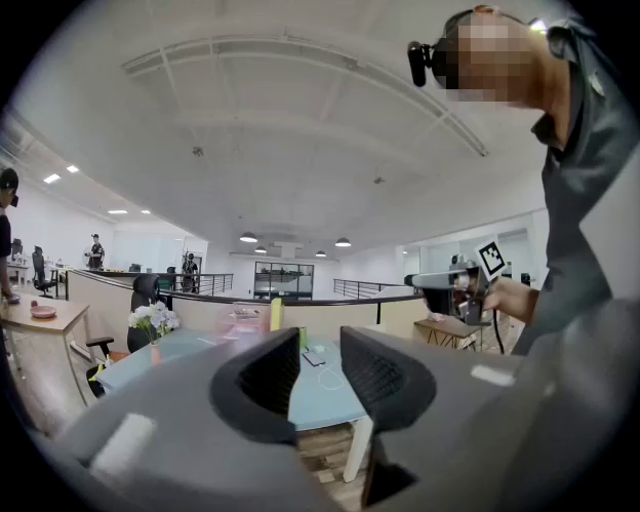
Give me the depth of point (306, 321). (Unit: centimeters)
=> 120.1 cm
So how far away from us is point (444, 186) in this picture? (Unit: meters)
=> 2.750 m
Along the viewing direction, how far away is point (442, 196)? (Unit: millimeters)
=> 2823 mm
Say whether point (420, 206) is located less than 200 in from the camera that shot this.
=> yes
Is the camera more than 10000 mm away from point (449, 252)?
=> no
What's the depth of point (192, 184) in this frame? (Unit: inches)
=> 111.1 in
